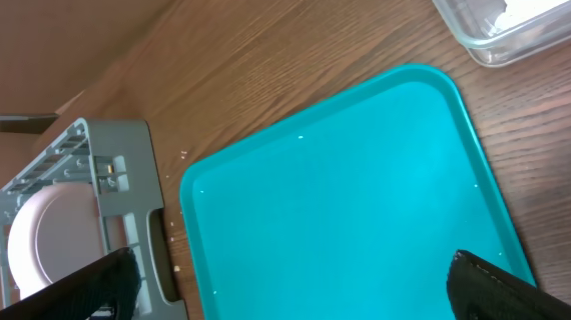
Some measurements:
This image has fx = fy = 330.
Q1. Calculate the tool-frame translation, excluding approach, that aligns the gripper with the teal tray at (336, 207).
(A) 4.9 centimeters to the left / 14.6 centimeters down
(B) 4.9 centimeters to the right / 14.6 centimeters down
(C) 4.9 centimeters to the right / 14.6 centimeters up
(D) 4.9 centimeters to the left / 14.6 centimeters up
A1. (B) 4.9 centimeters to the right / 14.6 centimeters down

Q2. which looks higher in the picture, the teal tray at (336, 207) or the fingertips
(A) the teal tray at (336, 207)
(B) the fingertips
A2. (A) the teal tray at (336, 207)

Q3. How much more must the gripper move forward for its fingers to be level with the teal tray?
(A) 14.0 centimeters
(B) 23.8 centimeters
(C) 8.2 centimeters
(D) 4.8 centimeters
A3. (B) 23.8 centimeters

